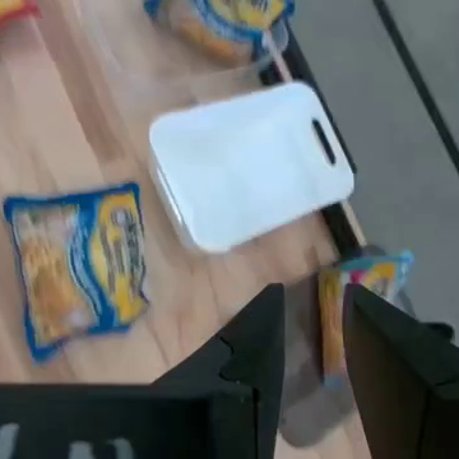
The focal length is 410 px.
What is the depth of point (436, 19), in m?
1.947
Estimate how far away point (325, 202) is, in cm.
46.1
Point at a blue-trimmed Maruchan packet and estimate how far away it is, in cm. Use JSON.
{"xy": [77, 231], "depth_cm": 37.6}
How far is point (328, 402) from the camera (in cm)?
47.5
